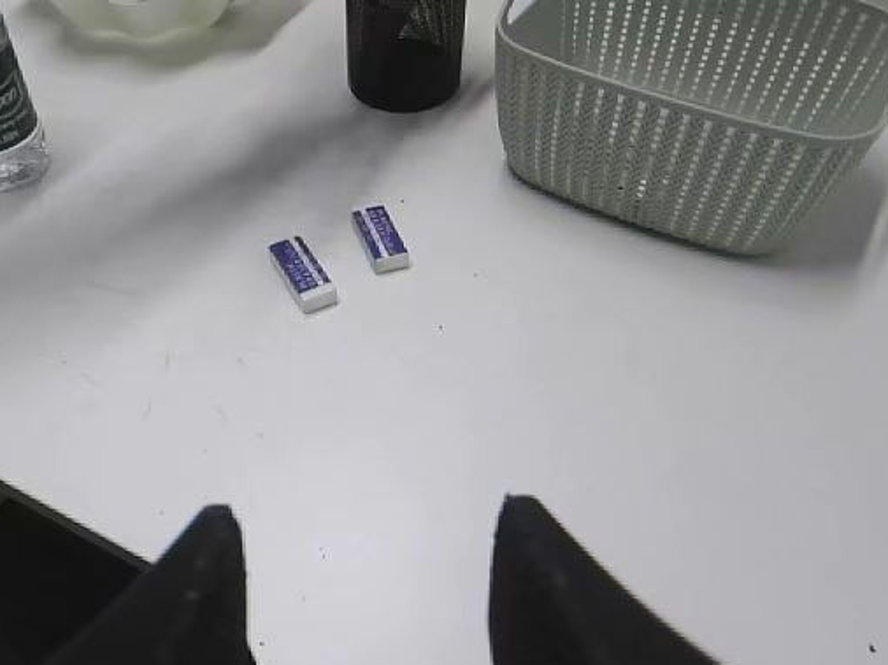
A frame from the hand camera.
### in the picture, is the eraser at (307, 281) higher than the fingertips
yes

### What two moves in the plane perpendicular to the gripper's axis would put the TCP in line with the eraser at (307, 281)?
left: 2.7 centimeters, down: 6.4 centimeters

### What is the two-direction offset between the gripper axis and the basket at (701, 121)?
right: 16.7 centimeters, up: 1.7 centimeters

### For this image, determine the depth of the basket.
~42.1 centimeters

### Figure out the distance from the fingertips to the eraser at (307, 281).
~34.8 centimeters

